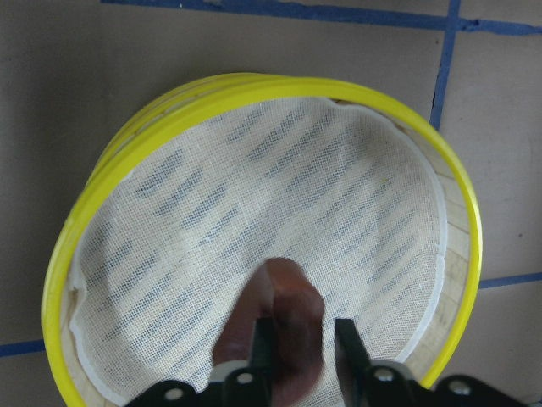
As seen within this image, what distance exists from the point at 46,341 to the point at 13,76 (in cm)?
16.0

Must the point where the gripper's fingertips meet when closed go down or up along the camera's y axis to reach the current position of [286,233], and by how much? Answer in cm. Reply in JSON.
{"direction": "up", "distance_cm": 4.1}

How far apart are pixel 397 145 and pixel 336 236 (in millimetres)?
61

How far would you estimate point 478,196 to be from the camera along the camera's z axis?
14.25 inches

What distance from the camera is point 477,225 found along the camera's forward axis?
21.6 centimetres

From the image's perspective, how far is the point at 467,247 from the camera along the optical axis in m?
0.223

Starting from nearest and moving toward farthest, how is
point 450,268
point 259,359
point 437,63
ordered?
1. point 259,359
2. point 450,268
3. point 437,63

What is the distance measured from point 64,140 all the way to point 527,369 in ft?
1.773

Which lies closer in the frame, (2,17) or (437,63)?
(2,17)

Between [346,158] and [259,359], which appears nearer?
[259,359]

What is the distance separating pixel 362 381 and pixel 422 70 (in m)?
0.261

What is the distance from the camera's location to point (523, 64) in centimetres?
33.0

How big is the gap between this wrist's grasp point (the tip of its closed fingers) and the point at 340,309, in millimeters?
91

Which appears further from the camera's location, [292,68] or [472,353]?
[472,353]

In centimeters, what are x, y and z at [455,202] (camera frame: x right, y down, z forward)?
(10.1, -0.2, 21.8)

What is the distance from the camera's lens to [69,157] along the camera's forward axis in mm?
254

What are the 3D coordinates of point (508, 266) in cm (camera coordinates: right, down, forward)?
(24.1, 6.3, 40.2)

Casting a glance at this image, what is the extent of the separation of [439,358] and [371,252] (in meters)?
0.076

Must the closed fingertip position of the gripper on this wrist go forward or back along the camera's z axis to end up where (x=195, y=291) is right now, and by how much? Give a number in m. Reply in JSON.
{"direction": "forward", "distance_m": 0.056}

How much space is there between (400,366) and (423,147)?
11.9 cm

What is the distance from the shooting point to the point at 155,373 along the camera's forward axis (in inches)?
8.78

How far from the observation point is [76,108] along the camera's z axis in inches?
9.72

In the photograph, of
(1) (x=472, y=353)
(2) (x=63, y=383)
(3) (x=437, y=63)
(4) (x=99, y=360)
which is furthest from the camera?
(1) (x=472, y=353)

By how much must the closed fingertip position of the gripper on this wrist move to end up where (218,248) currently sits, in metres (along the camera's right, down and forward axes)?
(-0.042, -0.034, 0.052)

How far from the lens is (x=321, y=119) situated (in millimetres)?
200

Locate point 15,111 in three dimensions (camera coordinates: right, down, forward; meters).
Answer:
(-0.157, -0.057, 0.238)

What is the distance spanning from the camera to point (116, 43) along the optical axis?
242 mm
